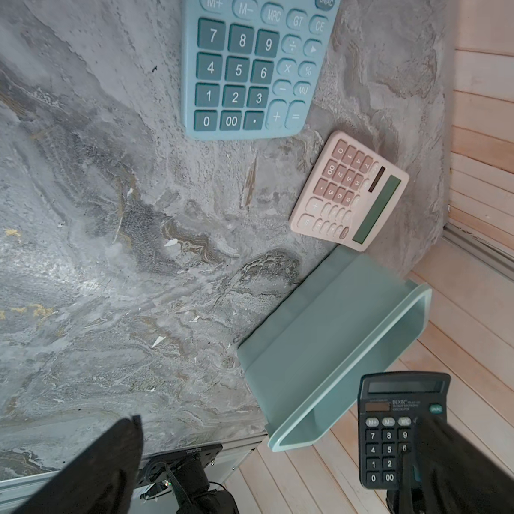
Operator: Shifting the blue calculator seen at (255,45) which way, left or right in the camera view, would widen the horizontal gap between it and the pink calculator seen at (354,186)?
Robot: left
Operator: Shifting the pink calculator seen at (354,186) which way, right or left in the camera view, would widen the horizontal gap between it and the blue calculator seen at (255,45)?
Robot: right
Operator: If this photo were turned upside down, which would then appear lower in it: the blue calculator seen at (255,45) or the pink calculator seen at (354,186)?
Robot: the blue calculator
